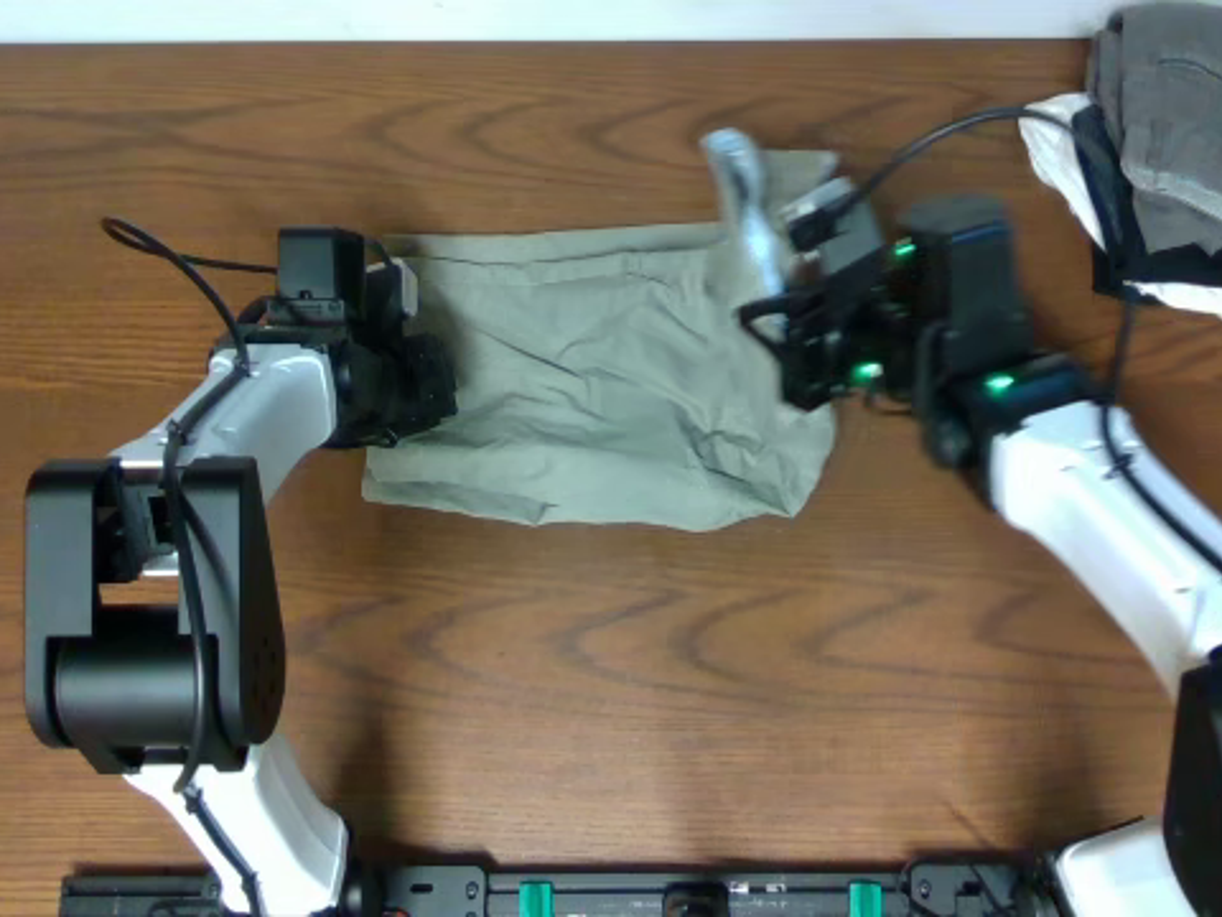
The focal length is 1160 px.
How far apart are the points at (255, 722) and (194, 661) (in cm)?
3.8
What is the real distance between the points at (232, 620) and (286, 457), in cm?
15.1
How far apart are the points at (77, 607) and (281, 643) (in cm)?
9.0
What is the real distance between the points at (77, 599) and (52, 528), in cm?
3.2
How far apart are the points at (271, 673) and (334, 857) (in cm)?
21.1
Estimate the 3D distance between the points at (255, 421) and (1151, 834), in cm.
48.2
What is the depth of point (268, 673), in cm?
51.6
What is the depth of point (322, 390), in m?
0.664
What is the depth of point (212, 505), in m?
0.486
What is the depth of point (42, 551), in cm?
48.5
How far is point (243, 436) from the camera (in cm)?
54.9
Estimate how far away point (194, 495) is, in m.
0.487
